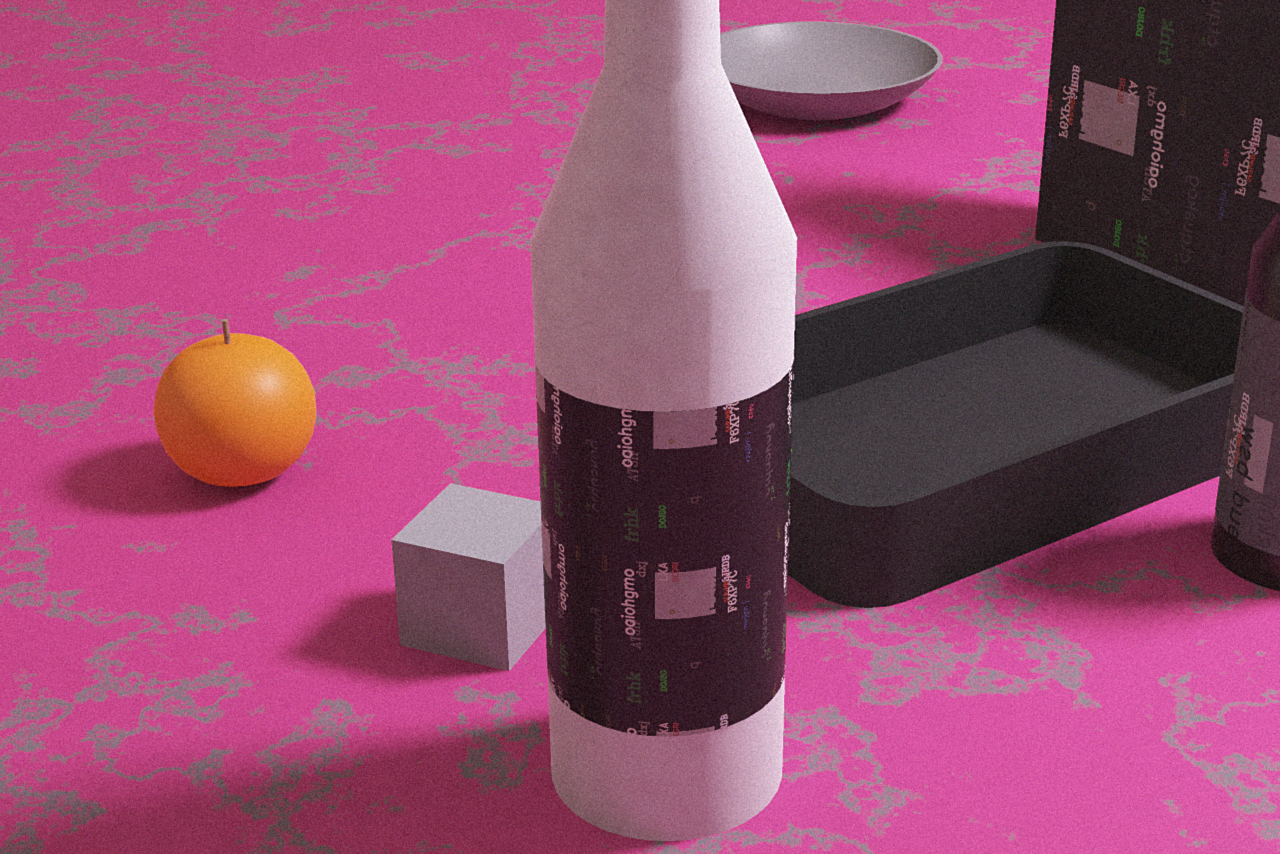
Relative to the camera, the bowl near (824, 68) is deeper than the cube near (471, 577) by 62.8 centimetres.
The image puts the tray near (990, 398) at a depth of 87.0 centimetres.
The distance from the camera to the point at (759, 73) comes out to 129.5 centimetres.
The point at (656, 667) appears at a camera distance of 57.5 centimetres.
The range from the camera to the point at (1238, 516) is 73.1 centimetres.
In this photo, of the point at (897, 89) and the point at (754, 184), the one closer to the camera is the point at (754, 184).
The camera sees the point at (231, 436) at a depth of 77.6 centimetres.
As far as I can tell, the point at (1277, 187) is 91.3 centimetres from the camera.
